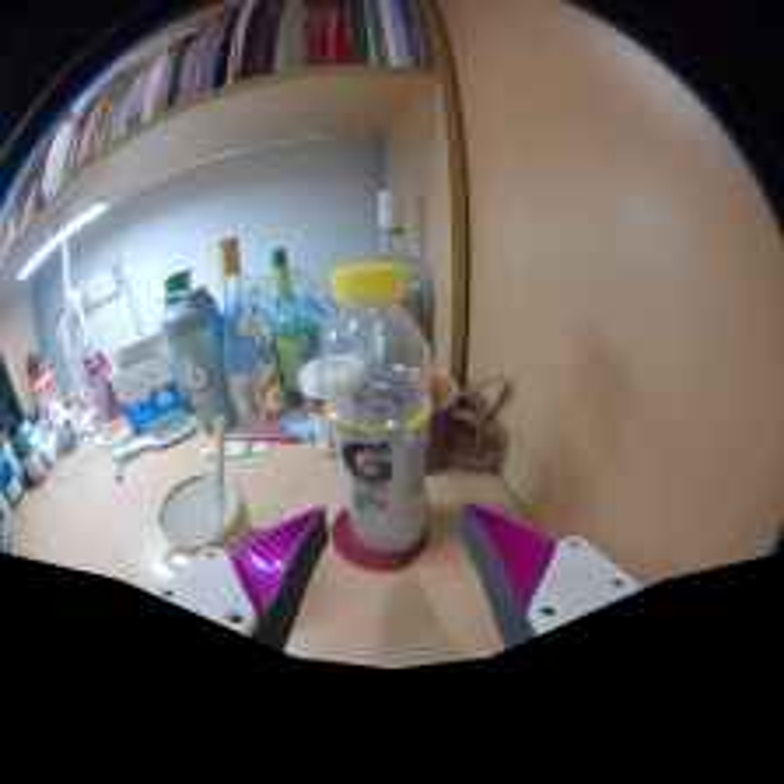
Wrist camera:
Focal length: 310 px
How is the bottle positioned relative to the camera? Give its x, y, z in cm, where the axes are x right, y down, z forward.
[-0.8, 1.8, 17.3]
